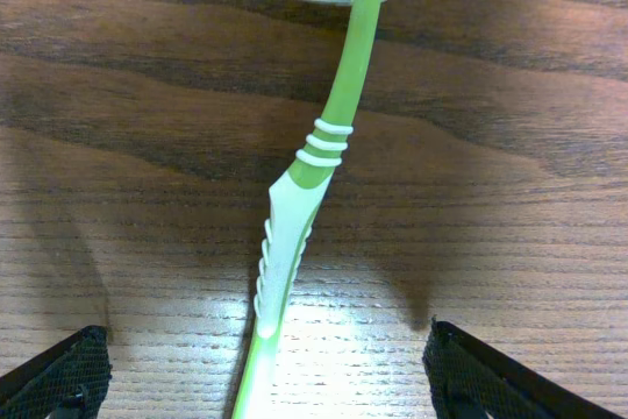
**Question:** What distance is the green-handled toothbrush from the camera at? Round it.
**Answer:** 3 inches

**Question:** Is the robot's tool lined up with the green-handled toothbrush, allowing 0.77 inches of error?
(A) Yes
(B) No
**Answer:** (B)

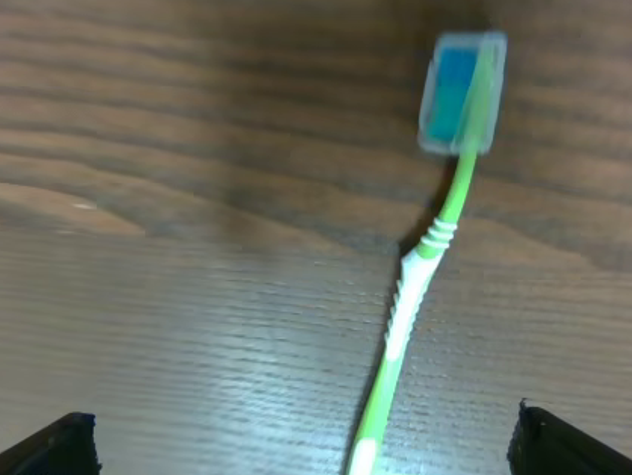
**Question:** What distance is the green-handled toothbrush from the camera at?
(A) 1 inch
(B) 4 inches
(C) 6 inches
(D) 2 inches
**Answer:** (C)

